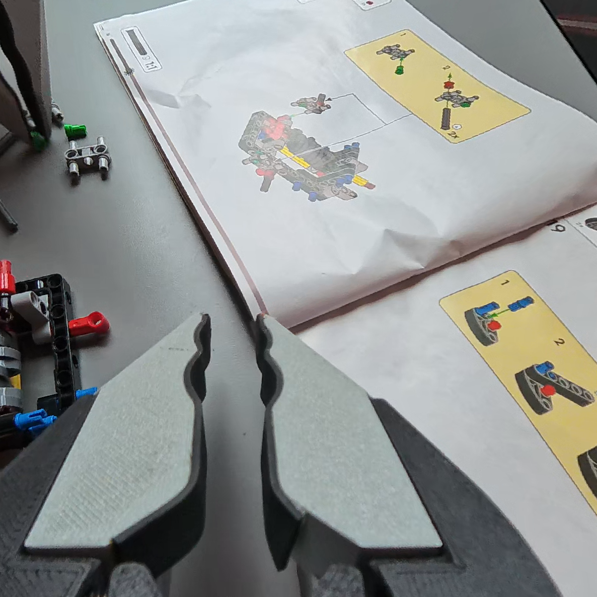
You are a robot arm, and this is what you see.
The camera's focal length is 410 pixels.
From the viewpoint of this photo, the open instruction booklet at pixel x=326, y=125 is 24.2 centimeters away.
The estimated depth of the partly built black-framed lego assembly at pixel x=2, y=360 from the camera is 13.6 centimeters.
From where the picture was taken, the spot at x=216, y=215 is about 19.5 centimeters away.
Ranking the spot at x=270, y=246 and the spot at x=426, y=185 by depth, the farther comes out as the spot at x=426, y=185.
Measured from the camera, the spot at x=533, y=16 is 31.6 centimeters away.
